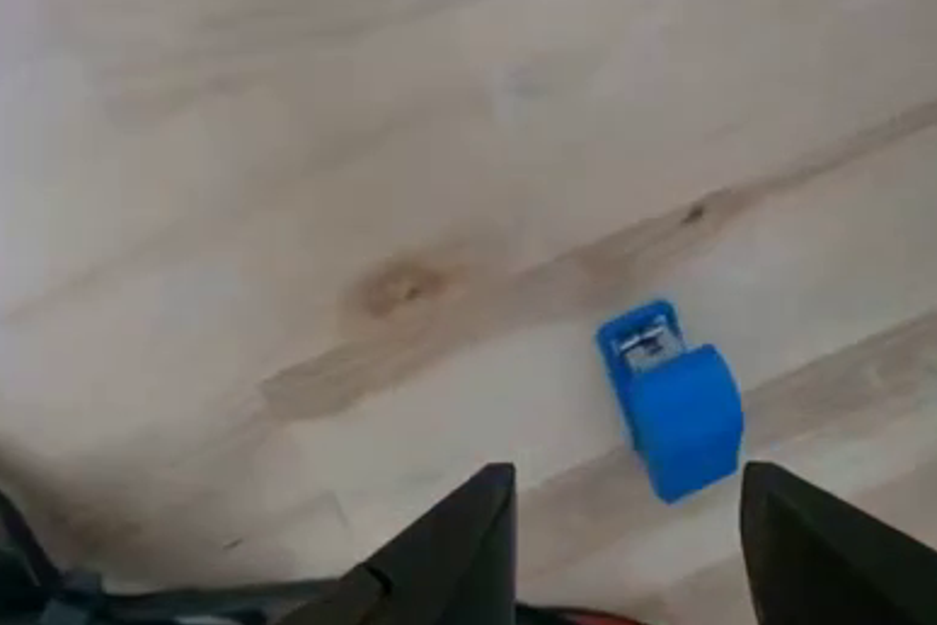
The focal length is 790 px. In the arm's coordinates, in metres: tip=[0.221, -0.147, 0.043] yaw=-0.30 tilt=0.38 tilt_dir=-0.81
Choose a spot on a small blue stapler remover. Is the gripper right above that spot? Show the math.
Small blue stapler remover: pixel (669, 403)
Where the gripper would land: (522, 329)
Error right in the picture: about 0.022 m
Error up in the picture: about -0.009 m
Picture right, in the arm's axes = (cos(yaw), sin(yaw)) = (cos(-0.30), sin(-0.30)) = (0.955, -0.296)
Picture up, in the arm's axes = (-sin(yaw), cos(yaw)) = (0.296, 0.955)
Move = error right * picture right + error up * picture up = 0.022 * (0.955, -0.296) + (-0.009) * (0.296, 0.955) = (0.018, -0.015) m
Goal = tip + move = (0.221, -0.147) + (0.018, -0.015) = (0.239, -0.162) m
Length of the move = sqrt(0.018^2 + (-0.015)^2) = 0.023 m
Lined up (within 0.02 m)? 0.023 >= 0.02, so no
